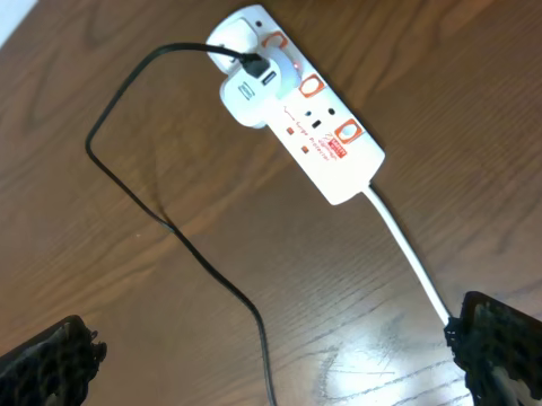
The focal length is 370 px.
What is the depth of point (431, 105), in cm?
32.3
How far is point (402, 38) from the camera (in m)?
0.327
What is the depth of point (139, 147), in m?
0.411
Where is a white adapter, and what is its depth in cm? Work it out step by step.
Position in the image: (288, 100)
Edges: (218, 26), (360, 191)
Size in pixels = √((360 - 218)² + (191 - 26)²) = 218 px
Real size ≈ 20.4 cm
Distance = focal length × real size / size in pixels = 370 × 20.4 / 218 = 34.6 cm
